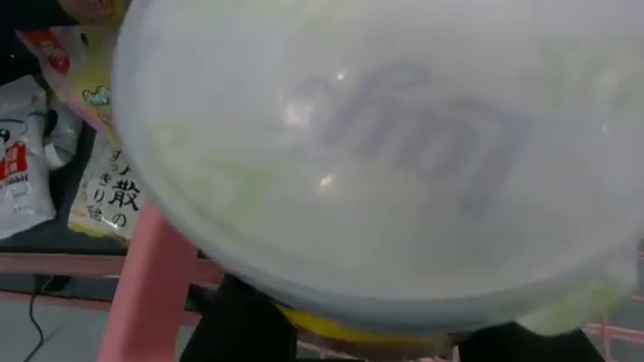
### Check the photo: how much farther is point (70, 293) than point (6, 188)? Answer in a sentence.
Along the optical axis, point (70, 293) is offset behind point (6, 188) by 0.503 metres.

### How far off is point (88, 180) from whoever took this picture? Tell me briefly.
The camera depth at point (88, 180) is 0.488 metres.

### Estimate how far from the lens point (92, 313) is. Tell me briefly.
The distance from the camera to point (92, 313) is 1.099 metres.

### How much distance separates the camera from point (75, 219)? Answer in a sentence.
From where the picture was taken, point (75, 219) is about 0.489 metres away.

### Find the depth of point (4, 178). Tell me briefly.
Point (4, 178) lies at roughly 0.548 metres from the camera.

### Distance of point (18, 314) from the lens? Tell me briefly.
The camera depth at point (18, 314) is 1.171 metres.

